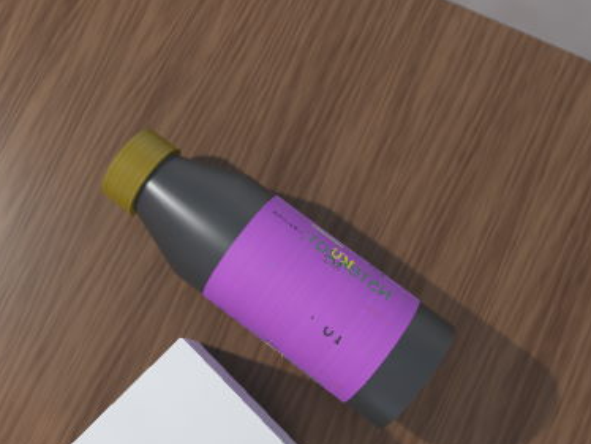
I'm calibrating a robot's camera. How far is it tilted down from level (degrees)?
79°.
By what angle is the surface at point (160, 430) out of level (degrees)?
0°.
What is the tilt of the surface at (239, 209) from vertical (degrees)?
70°.
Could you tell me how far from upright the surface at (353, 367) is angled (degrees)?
58°.
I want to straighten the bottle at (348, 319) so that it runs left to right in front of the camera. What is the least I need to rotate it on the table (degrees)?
37°.
